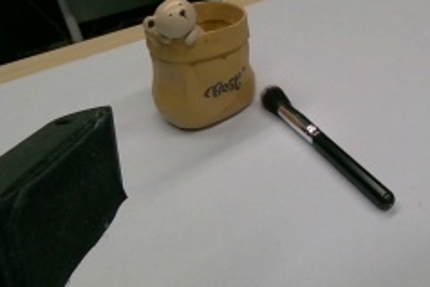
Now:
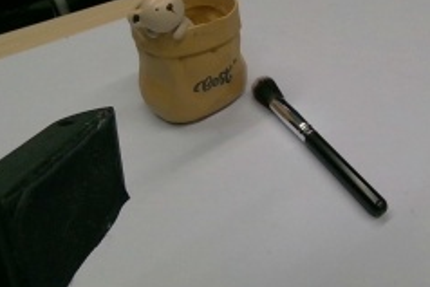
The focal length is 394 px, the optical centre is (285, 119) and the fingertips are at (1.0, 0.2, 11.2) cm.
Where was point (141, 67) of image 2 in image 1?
[155, 75]
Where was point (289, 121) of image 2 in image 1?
[297, 125]
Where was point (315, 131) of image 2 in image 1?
[321, 132]
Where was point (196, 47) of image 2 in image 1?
[206, 53]
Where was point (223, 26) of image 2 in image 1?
[232, 33]
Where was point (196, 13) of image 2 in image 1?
[207, 26]
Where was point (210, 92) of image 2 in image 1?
[220, 98]
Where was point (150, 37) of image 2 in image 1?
[164, 42]
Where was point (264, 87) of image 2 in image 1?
[272, 95]
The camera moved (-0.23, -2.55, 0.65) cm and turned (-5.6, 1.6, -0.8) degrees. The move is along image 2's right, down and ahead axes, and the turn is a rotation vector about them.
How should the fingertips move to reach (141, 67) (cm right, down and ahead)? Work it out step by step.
In image 1: (155, 75)
Lens distortion: small
Without the rotation = (155, 75) rotated by (5.6, -1.6, 0.8) degrees = (141, 33)
Parallax in y = 33 - 67 = -34 px
Pixels from centre = 33 - 119 = -86 px
Depth = (focal length * move down - pixels from centre * move ahead) / parallax = (394 * (-2.55) - (-86) * 0.65) / (-34) = (-1004.7 - (-55.9)) / (-34) = -948.8 / (-34) = 27.9 cm
Right of the camera = (x - centre x) * depth / focal length = (141 - 285) * 27.9 / 394 = -10.2 cm
Down from the camera = (y - centre y) * depth / focal length = (67 - 119) * 27.9 / 394 = -3.7 cm
Offset = (right, down, depth) - fingertips = (-10.2, -3.7, 27.9) - (1.0, 0.2, 11.2) = (-11.2, -3.9, 16.7) cm
If I closed now, would that point be between the fingertips? no
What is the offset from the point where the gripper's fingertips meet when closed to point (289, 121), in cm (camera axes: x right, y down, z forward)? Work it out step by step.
In image 1: (297, 125)
Lens distortion: small
Without the rotation = (297, 125) rotated by (5.6, -1.6, 0.8) degrees = (286, 87)
Parallax in y = 87 - 121 = -34 px
Pixels from centre = 87 - 119 = -32 px
Depth = (focal length * move down - pixels from centre * move ahead) / parallax = (394 * (-2.55) - (-32) * 0.65) / (-34) = (-1004.7 - (-20.8)) / (-34) = -983.9 / (-34) = 28.9 cm
Right of the camera = (x - centre x) * depth / focal length = (289 - 285) * 28.9 / 394 = 0.3 cm
Down from the camera = (y - centre y) * depth / focal length = (121 - 119) * 28.9 / 394 = 0.1 cm
Offset = (right, down, depth) - fingertips = (0.3, 0.1, 28.9) - (1.0, 0.2, 11.2) = (-0.7, -0.1, 17.7) cm
If I closed now, would that point be between the fingertips? no
